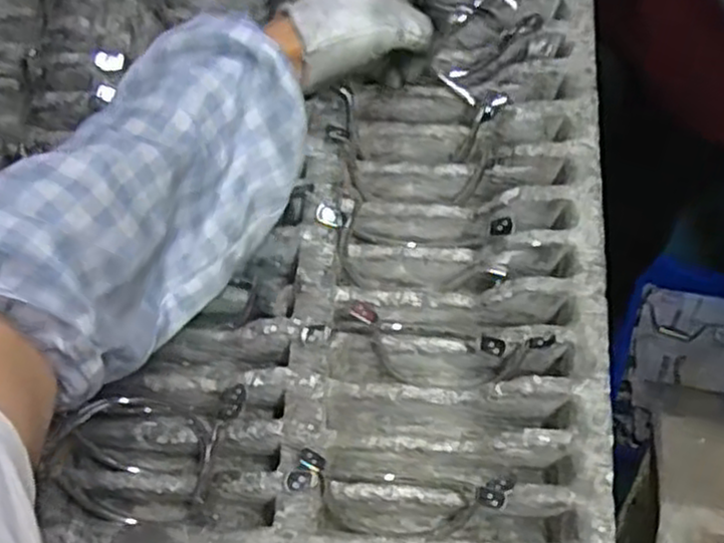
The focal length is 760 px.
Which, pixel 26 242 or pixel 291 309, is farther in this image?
pixel 291 309

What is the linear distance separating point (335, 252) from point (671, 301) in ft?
3.130

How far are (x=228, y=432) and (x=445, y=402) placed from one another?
14.2 centimetres

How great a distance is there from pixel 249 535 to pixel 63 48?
0.409m

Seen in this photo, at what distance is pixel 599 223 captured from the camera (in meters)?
0.505

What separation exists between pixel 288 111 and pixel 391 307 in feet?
0.477

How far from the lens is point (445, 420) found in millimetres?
508

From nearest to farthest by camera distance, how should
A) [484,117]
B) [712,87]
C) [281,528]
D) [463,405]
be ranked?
[281,528] < [463,405] < [484,117] < [712,87]

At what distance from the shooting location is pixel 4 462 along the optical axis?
263 millimetres

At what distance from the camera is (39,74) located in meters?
0.604

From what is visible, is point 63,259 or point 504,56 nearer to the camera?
point 63,259

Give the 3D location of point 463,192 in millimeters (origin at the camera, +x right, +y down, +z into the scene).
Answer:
(74, -55, 568)

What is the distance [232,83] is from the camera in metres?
0.462

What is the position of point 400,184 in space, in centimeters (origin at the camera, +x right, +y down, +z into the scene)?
(2.8, -6.1, 57.4)

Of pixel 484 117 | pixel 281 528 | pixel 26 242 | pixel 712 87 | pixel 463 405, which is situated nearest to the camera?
pixel 26 242

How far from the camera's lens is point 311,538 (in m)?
0.419

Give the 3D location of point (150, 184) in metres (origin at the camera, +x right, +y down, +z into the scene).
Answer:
(-0.110, -0.043, 0.407)

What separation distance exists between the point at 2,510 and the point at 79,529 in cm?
20.0

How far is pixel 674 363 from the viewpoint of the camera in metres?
1.255

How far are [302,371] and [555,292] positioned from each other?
0.169 m

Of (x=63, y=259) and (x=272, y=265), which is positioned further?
(x=272, y=265)

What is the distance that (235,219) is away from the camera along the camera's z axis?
0.475 m

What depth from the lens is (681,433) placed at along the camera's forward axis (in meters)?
0.573
